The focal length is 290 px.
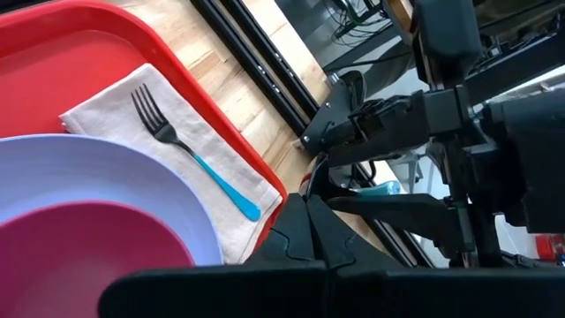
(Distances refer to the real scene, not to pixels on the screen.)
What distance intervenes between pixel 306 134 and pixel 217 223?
209 millimetres

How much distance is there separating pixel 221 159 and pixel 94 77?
0.16 metres

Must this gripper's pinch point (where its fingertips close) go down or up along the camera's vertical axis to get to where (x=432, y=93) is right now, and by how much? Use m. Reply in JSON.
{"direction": "up", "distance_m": 0.056}

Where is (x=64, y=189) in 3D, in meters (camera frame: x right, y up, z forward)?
(-0.189, -0.024, 0.243)

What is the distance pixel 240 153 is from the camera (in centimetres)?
37.5

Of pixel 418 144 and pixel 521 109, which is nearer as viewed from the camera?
pixel 521 109

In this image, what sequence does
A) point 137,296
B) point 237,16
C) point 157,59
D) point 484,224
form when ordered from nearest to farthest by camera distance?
point 137,296, point 484,224, point 157,59, point 237,16

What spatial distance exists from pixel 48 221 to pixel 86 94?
0.15 m

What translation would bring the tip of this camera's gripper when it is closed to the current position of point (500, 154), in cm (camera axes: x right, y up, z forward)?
(9.4, 2.3, 2.7)

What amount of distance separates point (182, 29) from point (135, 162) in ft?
0.69

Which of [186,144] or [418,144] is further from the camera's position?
[186,144]

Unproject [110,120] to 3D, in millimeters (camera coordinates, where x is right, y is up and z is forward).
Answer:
(-172, 41, 280)

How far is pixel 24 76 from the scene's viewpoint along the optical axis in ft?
0.82

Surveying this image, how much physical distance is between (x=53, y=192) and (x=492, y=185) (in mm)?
313

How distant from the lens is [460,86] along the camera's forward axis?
15.1cm

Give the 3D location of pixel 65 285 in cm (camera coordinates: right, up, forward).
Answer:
(-15.9, -9.0, 20.5)

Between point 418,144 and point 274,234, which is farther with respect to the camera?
point 418,144

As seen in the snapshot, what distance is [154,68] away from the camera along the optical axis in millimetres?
326

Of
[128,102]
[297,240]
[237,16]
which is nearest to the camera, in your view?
[297,240]

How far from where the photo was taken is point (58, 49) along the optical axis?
0.27m

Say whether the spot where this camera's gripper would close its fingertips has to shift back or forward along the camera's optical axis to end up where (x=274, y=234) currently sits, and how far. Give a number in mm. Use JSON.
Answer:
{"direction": "back", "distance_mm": 36}

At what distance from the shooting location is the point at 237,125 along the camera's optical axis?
402 millimetres

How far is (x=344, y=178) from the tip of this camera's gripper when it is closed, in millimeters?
399

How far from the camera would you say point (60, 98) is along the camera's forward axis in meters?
0.26

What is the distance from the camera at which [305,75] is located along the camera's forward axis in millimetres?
542

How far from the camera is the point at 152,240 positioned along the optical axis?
8.64 inches

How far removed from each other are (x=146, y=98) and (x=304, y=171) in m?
0.26
